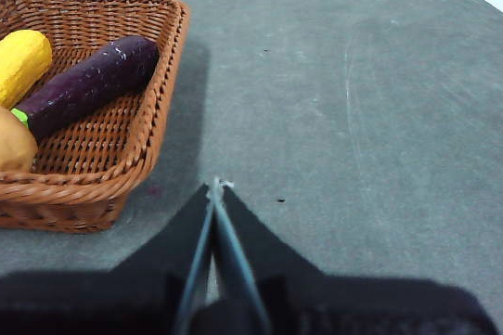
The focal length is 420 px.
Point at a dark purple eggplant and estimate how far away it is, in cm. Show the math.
Pixel: (120, 69)
Edge pixels: (77, 64), (98, 107)
Apparent size = √((98 - 77)² + (107 - 64)²) = 48 px
Physical size ≈ 3.9 cm
Depth = focal length · physical size / apparent size = 420 · 3.9 / 48 = 34.1 cm
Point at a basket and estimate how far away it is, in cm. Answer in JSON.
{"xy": [88, 166], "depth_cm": 29.8}
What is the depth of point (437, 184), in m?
0.317
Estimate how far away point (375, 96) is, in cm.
41.9
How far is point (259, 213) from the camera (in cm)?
28.3
